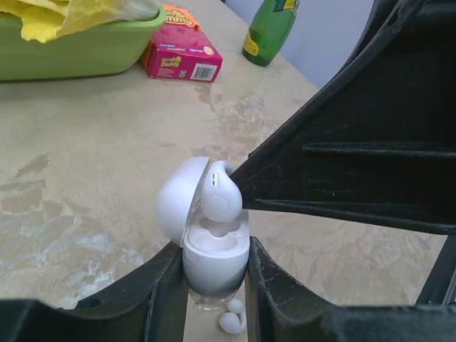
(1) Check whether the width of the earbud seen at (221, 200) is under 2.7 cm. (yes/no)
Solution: yes
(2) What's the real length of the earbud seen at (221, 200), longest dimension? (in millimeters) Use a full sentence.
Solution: The estimate for the length of the earbud seen at (221, 200) is 24 mm.
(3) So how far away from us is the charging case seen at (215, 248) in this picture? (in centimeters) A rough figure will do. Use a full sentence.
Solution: In this image, the depth of the charging case seen at (215, 248) is roughly 11 cm.
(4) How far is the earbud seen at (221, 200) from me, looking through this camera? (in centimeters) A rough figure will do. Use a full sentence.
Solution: The camera sees the earbud seen at (221, 200) at a depth of 11 cm.
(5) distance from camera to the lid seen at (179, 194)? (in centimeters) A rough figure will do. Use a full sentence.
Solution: The distance between the lens and the lid seen at (179, 194) is 11 cm.
